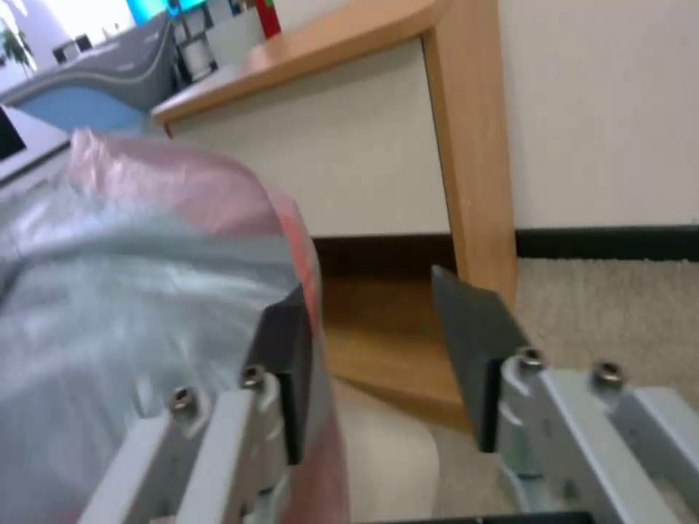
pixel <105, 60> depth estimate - 4.817 m
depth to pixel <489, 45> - 0.500 m
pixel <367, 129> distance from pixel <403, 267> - 0.391 m
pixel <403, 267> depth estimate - 0.739 m
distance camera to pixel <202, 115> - 0.461 m
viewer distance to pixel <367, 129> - 0.375 m
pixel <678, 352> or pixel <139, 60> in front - pixel <678, 352>
